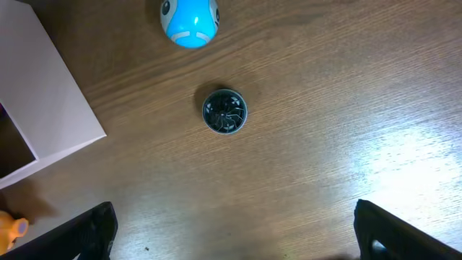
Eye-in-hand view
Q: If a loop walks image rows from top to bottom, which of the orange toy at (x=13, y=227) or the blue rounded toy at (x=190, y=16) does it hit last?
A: The orange toy.
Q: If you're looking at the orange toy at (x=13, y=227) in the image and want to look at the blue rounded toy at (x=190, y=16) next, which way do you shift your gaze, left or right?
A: Right.
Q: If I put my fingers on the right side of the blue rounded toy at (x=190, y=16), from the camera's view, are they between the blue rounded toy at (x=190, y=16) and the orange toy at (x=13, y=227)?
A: No.
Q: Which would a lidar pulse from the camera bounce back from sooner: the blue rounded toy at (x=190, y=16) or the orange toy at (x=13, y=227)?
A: The blue rounded toy.
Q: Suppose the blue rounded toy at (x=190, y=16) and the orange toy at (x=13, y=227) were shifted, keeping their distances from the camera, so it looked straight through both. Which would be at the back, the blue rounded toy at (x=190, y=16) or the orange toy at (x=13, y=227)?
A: The orange toy.
